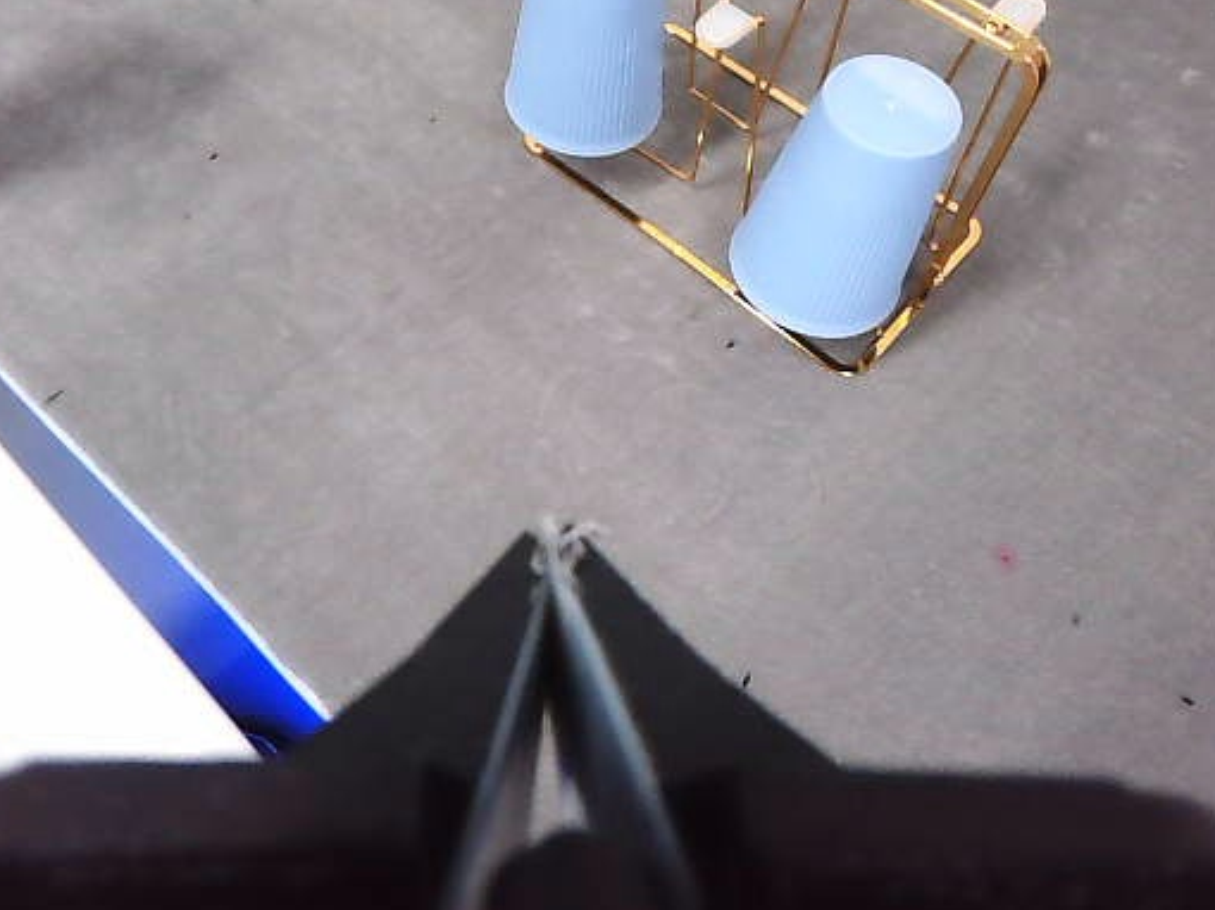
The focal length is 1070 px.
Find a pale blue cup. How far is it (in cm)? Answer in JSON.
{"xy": [587, 55], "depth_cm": 48.5}
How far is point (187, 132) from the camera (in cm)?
58.9
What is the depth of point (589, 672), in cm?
9.8
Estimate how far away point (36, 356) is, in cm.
51.6
